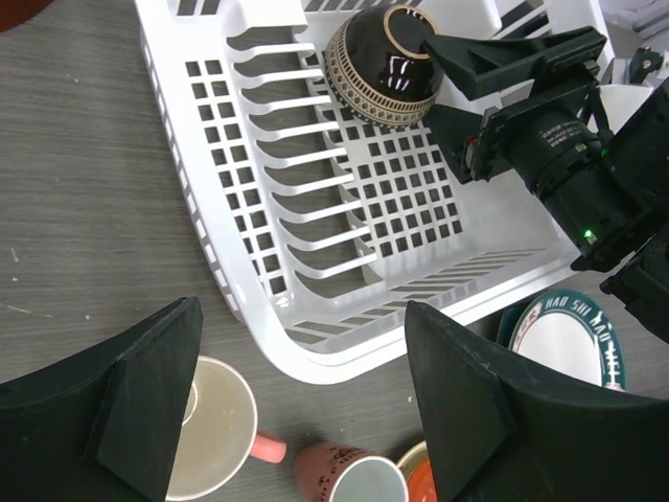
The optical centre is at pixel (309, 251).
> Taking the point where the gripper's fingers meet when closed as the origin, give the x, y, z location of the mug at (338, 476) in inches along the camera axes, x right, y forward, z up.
(0.9, 6.5, -5.4)
